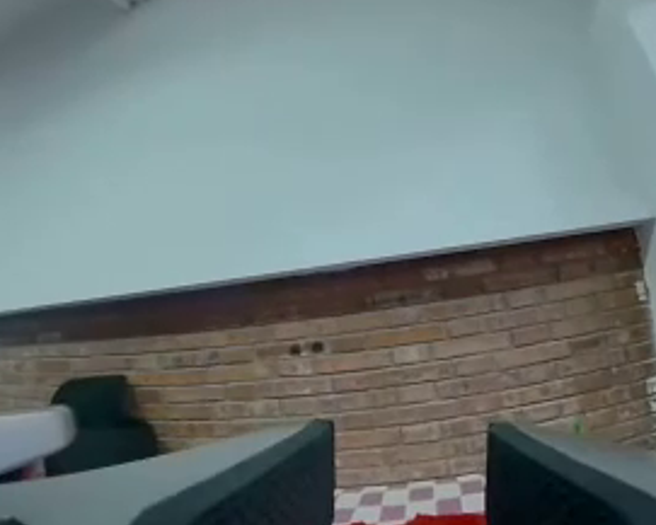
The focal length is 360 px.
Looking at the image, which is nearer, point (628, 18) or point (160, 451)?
point (628, 18)

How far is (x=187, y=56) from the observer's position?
1275mm

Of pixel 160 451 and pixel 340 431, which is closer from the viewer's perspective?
pixel 340 431

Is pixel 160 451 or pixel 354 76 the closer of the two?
pixel 354 76

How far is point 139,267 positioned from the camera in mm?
1168

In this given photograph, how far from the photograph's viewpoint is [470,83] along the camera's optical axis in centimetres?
98.2

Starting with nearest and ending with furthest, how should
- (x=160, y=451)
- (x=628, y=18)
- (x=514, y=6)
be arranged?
(x=628, y=18) → (x=514, y=6) → (x=160, y=451)

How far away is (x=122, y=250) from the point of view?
119.8 cm

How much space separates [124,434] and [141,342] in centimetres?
31.9

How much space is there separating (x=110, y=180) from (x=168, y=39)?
0.602 metres

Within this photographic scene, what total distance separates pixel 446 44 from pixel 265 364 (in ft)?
3.857

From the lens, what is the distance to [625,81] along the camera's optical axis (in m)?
0.773

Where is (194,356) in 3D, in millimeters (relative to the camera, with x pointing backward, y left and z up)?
(-1220, 450, -313)

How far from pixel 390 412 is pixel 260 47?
128.4 cm

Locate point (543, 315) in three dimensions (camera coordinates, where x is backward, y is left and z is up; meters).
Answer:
(-0.953, -0.629, -0.166)

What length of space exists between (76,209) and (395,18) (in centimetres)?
133.7

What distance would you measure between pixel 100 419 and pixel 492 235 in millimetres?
1385

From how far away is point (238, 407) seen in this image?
3.785 ft

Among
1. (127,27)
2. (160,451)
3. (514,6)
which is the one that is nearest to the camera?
(514,6)

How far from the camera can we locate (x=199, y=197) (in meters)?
1.147

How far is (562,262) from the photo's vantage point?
3.143ft

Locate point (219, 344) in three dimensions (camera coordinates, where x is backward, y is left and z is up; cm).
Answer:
(-120.3, 36.0, -26.7)

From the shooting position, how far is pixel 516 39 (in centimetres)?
96.6
